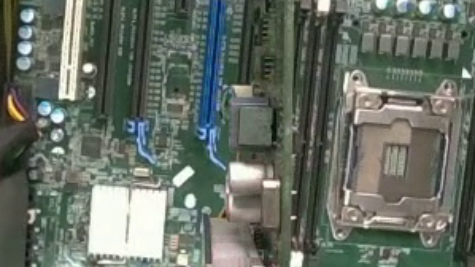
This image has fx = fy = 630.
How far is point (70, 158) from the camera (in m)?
0.370
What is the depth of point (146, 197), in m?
0.369
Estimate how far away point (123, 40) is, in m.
0.367
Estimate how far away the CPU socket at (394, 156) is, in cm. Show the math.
True span: about 8.3 cm
Endpoints: (388, 228), (400, 91)
Span in pixels = sqrt((400 - 388)^2 + (228 - 91)^2) = 138 px
Distance = focal length * true span / span in pixels = 630 * 8.3 / 138 = 37.9 cm
